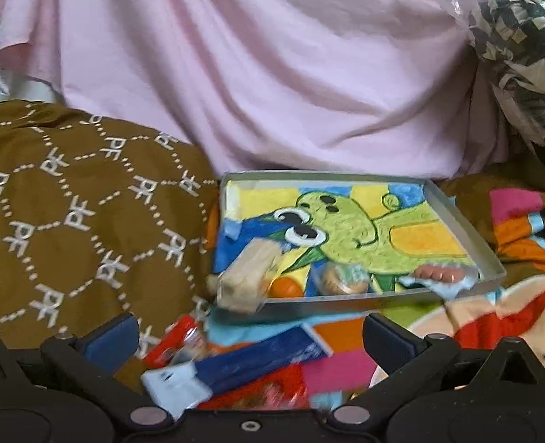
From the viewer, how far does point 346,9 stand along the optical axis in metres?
0.505

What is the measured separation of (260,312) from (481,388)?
287mm

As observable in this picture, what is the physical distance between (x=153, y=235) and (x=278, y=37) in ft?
1.222

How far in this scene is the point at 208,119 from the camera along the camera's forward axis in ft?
1.664

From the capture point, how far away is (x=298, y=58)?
51.5 cm

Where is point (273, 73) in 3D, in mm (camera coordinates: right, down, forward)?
(4, -238, 522)

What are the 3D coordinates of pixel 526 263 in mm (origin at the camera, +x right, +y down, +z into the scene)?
(371, 57, 403)

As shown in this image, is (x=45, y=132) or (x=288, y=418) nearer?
(x=288, y=418)

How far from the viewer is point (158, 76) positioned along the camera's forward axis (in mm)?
460

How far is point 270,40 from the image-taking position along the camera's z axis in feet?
1.631

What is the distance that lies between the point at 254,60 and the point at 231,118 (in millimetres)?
105

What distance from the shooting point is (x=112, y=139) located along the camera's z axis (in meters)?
0.381

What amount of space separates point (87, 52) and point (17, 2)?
0.565 ft

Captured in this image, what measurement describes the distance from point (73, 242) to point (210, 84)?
319mm

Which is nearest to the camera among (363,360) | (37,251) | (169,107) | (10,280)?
(10,280)

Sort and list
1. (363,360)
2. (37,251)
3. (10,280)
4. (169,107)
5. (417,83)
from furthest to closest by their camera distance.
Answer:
(417,83) > (169,107) > (363,360) > (37,251) > (10,280)

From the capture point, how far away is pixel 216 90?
1.643 feet

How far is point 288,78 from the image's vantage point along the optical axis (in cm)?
52.5

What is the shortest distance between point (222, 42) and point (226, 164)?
19.5cm

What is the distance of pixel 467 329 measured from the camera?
0.346m

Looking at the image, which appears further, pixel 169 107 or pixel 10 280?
pixel 169 107

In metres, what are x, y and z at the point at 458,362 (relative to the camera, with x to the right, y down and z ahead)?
(0.054, 0.039, 0.083)

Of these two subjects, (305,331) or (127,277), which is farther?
(305,331)
